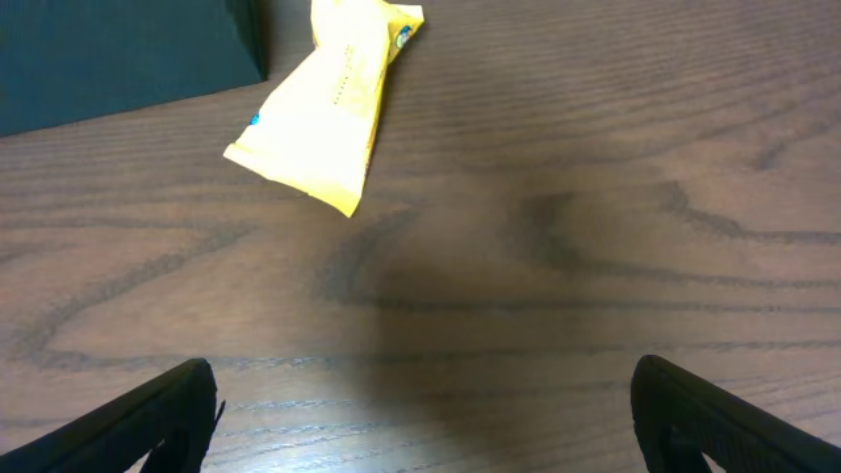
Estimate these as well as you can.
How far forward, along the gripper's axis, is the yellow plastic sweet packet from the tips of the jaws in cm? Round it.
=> 13 cm
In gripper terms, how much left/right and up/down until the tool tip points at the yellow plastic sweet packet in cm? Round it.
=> Left 5 cm and up 3 cm
